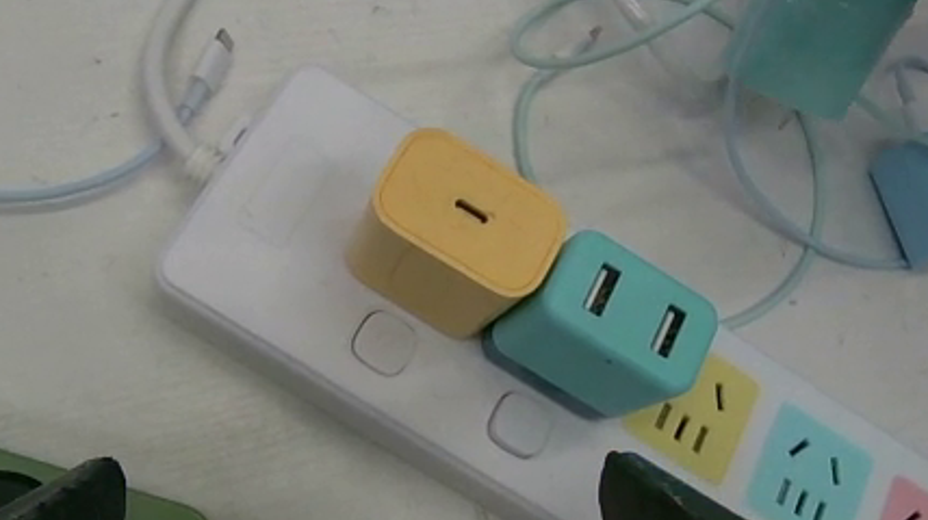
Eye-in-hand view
Question: A curtain drawn across the picture starting from the left side would cover which first, the yellow plug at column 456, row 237 or the white power strip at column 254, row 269?
Answer: the white power strip

Question: A person faces the camera. To push the white power strip toward the yellow plug, which way should they slide it, their left or right?
Answer: left

